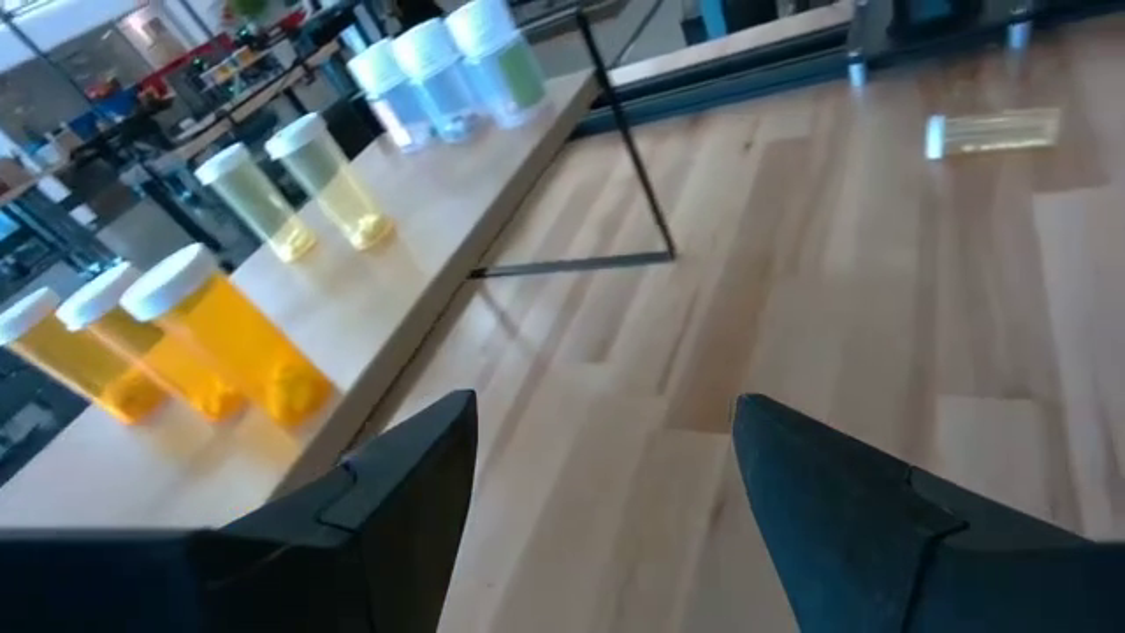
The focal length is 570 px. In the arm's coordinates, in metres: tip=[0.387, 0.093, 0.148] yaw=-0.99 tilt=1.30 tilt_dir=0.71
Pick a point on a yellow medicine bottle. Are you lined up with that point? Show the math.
Yellow medicine bottle: pixel (99, 375)
Going straight down, the gripper lands: below the image
Offset right in the image ≈ -0.227 m
Offset up in the image ≈ 0.102 m
Image right, in the arm's axes = (cos(yaw), sin(yaw)) = (cos(-0.99), sin(-0.99)) = (0.549, -0.836)
Image up, in the arm's axes = (-sin(yaw), cos(yaw)) = (0.836, 0.549)
Move = offset right × image right + offset up × image up = -0.227 × (0.549, -0.836) + 0.102 × (0.836, 0.549) = (-0.039, 0.246) m
New position = tip + move = (0.387, 0.093) + (-0.039, 0.246) = (0.348, 0.339) m
Distance to move = √((-0.039)² + 0.246²) = 0.249 m
Lined up (within 0.02 m)? 0.249 ≥ 0.02, so no
